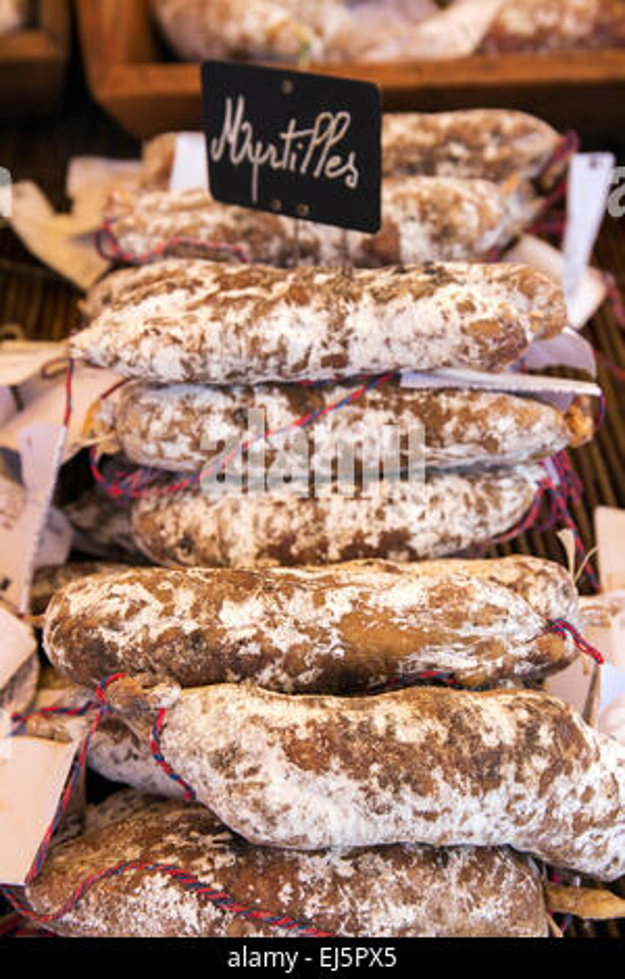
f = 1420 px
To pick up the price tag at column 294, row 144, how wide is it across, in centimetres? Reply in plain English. About 7.9 cm across.
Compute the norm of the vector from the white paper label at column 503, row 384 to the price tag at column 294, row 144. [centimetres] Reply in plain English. Best guess: 12.7 cm.
